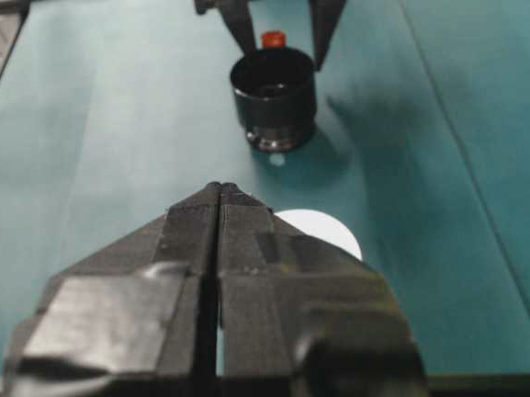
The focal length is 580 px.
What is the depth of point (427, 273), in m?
0.402
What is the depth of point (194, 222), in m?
0.090
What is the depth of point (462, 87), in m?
0.525
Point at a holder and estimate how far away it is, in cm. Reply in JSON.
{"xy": [274, 98], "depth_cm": 45.3}
